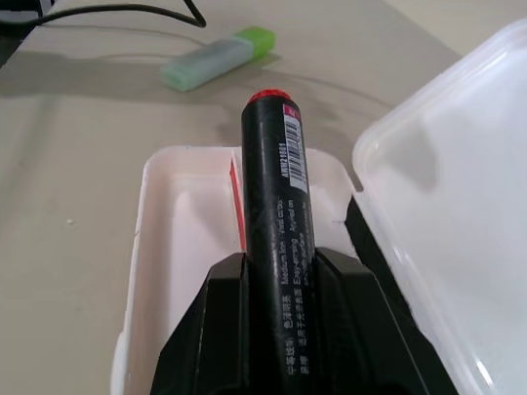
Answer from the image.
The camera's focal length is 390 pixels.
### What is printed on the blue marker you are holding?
The marker is black, with white text and a barcode.

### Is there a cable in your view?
Yes, a thin cable curves across the top left of the view.

### Tell me the distance from the camera to the green marker at <218, 58>.
0.259 m

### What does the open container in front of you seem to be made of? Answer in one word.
Plastic

### How wide does the green marker at <218, 58> measure?
0.024 m

